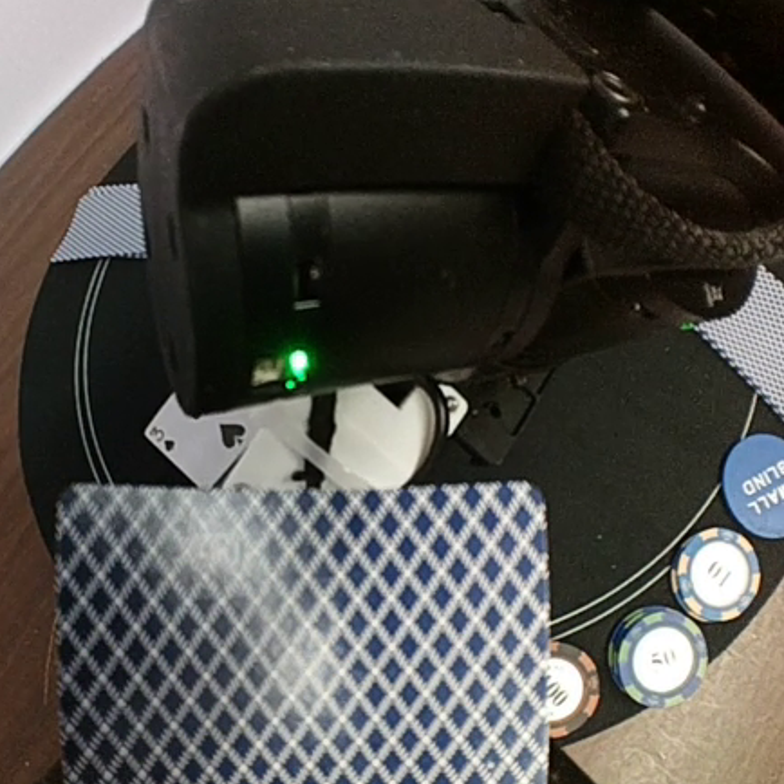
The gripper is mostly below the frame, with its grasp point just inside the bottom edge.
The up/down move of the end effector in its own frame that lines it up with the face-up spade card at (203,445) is 42mm down.
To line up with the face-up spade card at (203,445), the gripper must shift left.
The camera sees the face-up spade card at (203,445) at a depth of 302mm.
